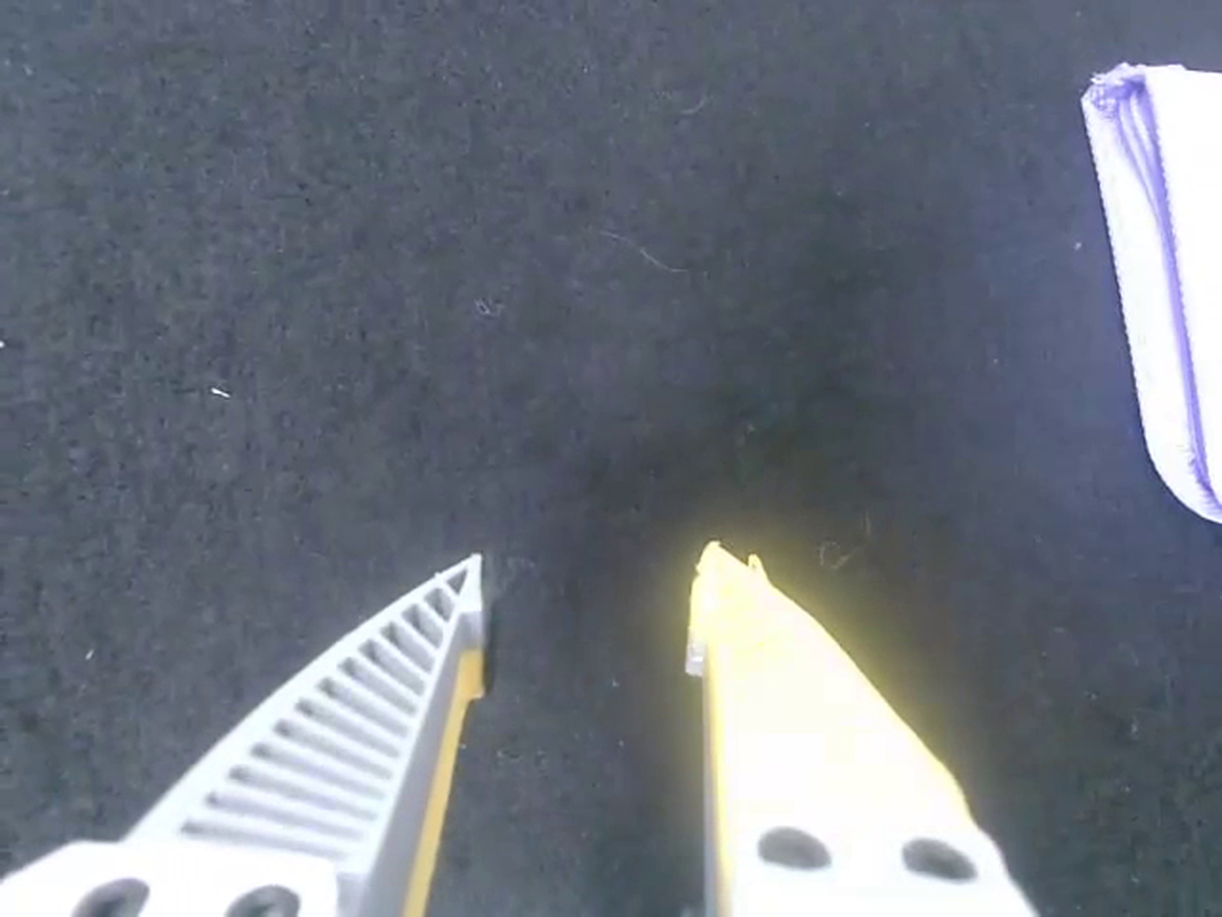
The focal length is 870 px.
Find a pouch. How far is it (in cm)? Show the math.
Pixel: (1165, 287)
Endpoints: (1151, 67), (1151, 457)
Apparent span = 457 − 67 = 390 px
True span ≈ 10.2 cm
Distance = focal length × true span / apparent span = 870 × 10.2 / 390 = 22.8 cm
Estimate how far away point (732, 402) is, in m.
0.208
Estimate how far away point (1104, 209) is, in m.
0.232
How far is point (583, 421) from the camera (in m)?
0.202
